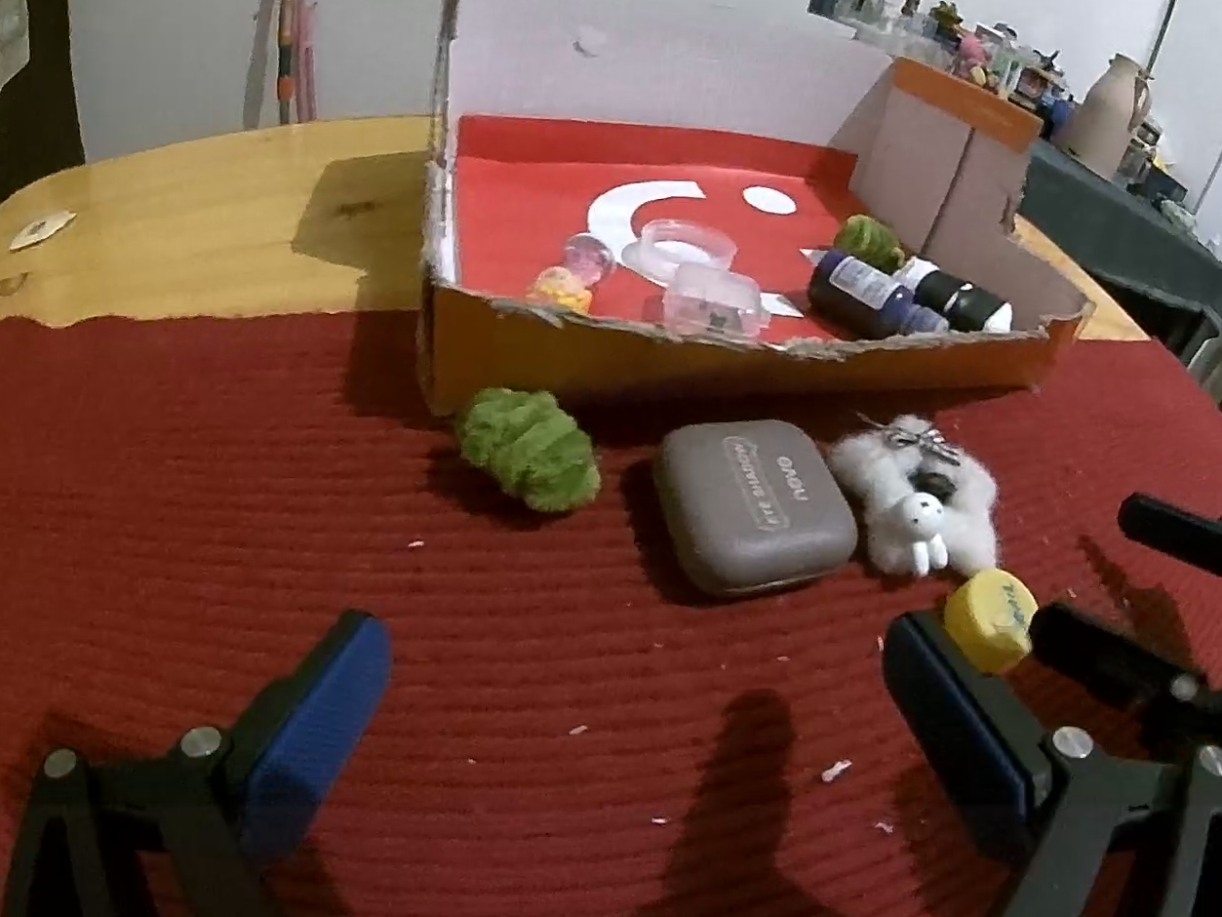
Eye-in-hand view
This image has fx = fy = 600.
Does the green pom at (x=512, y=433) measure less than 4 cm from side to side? Yes
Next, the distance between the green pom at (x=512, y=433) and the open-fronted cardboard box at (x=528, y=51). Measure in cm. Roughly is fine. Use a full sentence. The green pom at (x=512, y=433) and the open-fronted cardboard box at (x=528, y=51) are 24 cm apart.
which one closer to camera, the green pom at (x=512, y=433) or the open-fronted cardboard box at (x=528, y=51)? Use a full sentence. Of the green pom at (x=512, y=433) and the open-fronted cardboard box at (x=528, y=51), the lower depth value goes to the green pom.
